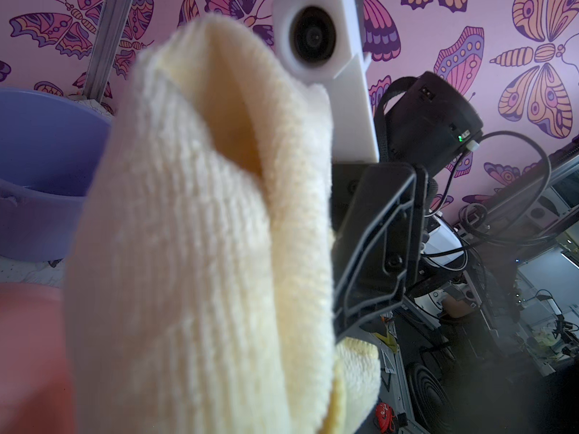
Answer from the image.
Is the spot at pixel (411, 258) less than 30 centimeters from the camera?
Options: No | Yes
Yes
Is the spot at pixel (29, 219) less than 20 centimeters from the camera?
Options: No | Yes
No
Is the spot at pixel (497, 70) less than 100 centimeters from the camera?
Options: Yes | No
Yes
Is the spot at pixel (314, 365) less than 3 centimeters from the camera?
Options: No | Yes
No
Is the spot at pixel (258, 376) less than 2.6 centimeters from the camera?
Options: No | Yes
No
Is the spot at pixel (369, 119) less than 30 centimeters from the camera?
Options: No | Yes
Yes
